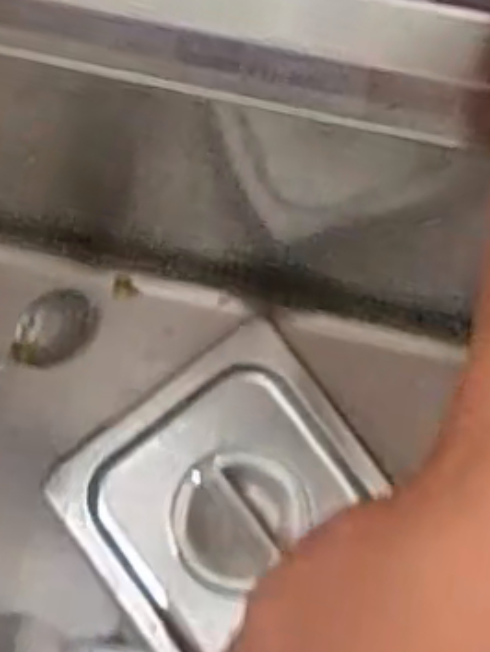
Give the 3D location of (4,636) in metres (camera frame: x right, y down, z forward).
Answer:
(-0.134, 0.170, 0.606)

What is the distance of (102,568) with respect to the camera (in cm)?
59.6

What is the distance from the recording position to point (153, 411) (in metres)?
0.604

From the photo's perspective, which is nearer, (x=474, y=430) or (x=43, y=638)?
(x=474, y=430)

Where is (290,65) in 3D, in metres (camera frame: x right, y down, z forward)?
(0.016, -0.093, 0.359)

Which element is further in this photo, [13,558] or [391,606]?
[13,558]

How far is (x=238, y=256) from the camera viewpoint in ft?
2.107

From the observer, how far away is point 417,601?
0.919 feet

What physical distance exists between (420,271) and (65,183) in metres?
0.237

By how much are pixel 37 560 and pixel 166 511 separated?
3.19 inches

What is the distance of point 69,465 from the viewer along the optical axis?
600mm

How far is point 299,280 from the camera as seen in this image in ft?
2.065

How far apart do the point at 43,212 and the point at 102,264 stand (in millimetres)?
57

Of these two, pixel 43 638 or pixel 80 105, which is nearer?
pixel 43 638

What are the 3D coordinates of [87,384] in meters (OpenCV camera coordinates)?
(-0.095, 0.034, 0.636)

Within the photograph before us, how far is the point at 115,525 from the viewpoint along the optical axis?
1.957 feet

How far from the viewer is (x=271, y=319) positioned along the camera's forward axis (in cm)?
60.8

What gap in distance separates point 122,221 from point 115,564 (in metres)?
0.208

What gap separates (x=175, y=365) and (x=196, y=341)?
1.9 cm

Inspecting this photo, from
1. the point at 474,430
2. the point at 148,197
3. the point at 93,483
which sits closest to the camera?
the point at 474,430

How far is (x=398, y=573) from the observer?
0.279m

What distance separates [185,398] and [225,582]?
4.06 inches

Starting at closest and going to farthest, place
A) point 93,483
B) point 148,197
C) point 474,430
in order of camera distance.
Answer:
point 474,430 < point 93,483 < point 148,197
